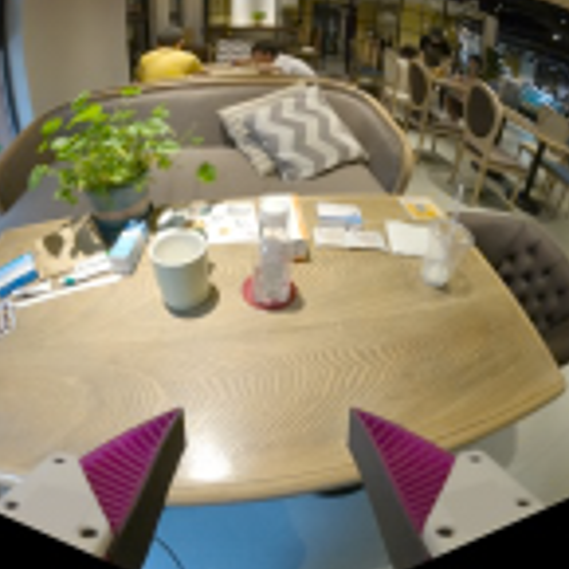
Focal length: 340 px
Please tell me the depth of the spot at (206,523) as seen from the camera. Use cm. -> 85.9 centimetres from the camera.
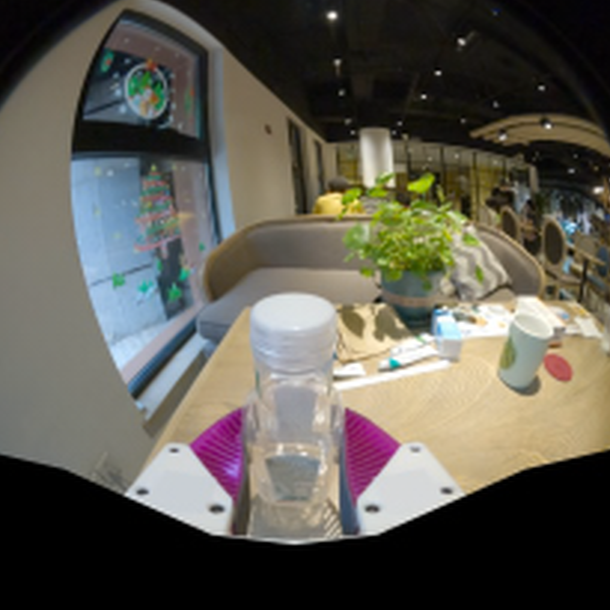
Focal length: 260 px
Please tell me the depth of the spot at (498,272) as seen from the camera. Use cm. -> 111.5 centimetres from the camera.
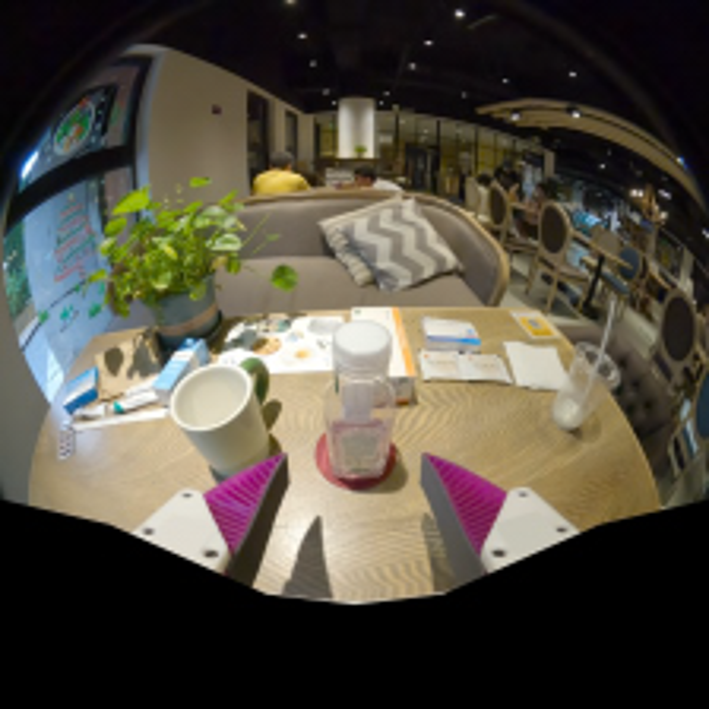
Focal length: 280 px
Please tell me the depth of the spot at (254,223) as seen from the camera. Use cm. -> 119.0 centimetres from the camera.
